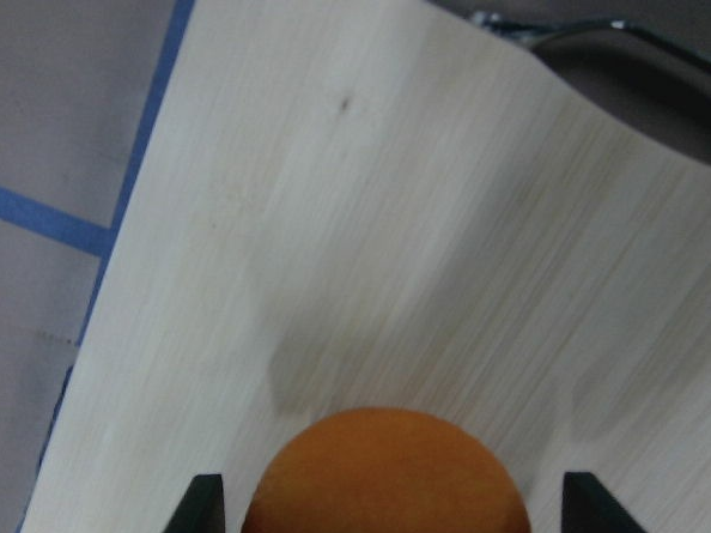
(1) Say the depth of the orange. Give it in cm. Round it. Digits only.
Solution: 12
